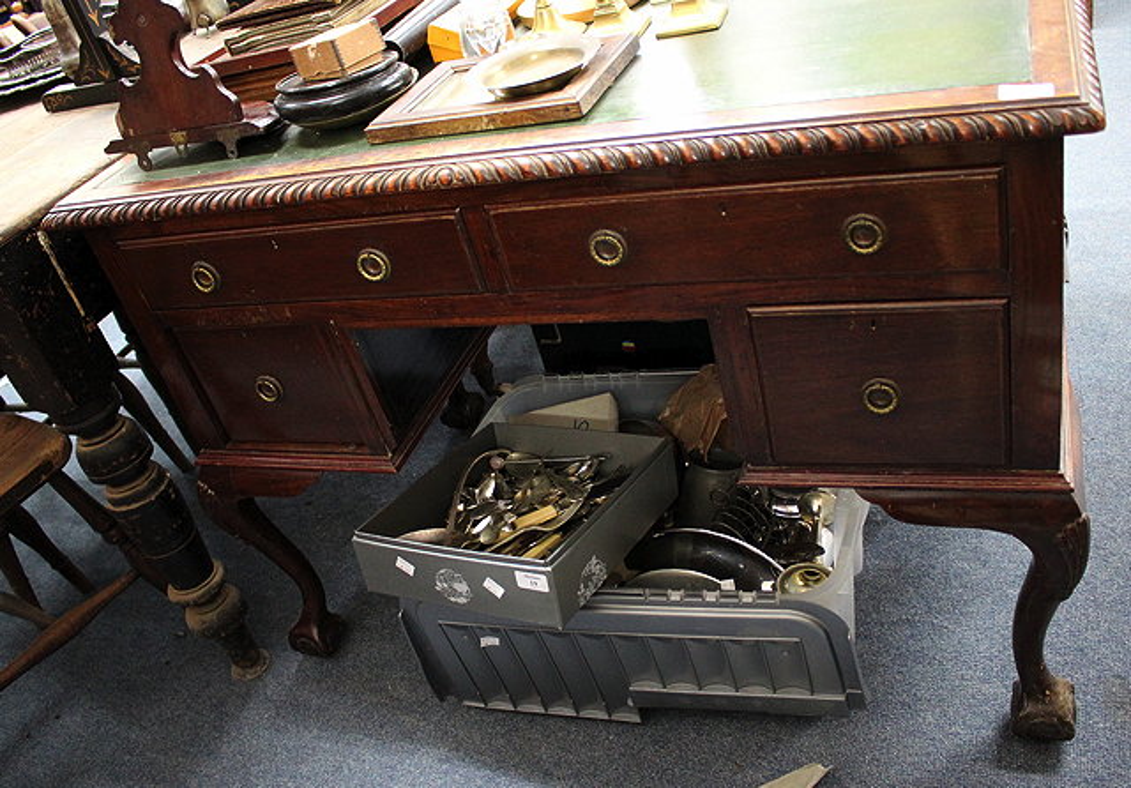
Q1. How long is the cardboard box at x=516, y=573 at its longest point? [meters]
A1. Around 0.43 m.

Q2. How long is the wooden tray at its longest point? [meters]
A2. Around 0.33 m.

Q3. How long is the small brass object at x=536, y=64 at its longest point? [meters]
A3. Around 0.16 m.

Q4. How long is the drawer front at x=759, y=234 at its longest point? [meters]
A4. Around 0.54 m.

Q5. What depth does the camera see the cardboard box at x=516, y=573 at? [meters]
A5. Around 2.04 m.

